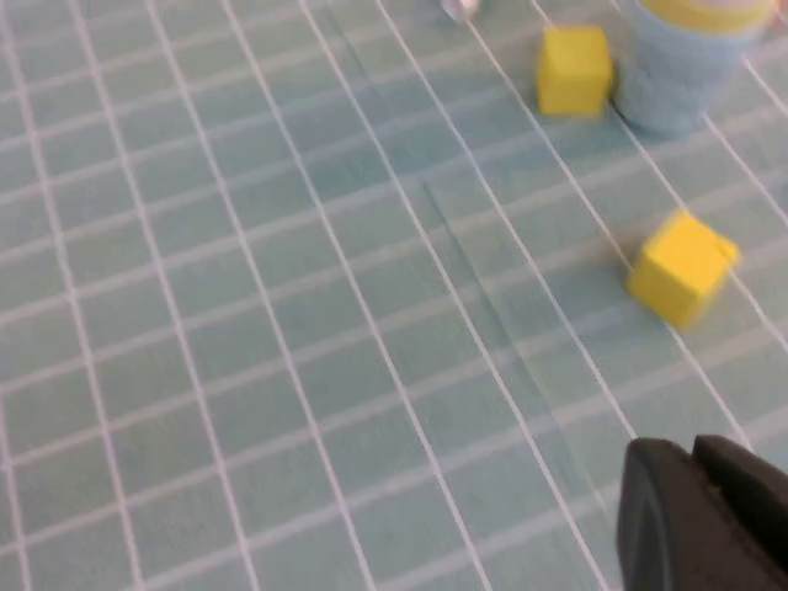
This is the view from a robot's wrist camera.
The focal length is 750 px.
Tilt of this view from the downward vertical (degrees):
29
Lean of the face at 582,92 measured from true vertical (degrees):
2
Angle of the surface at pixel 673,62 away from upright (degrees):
8
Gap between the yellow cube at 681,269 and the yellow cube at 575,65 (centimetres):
10.0
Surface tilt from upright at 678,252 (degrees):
89
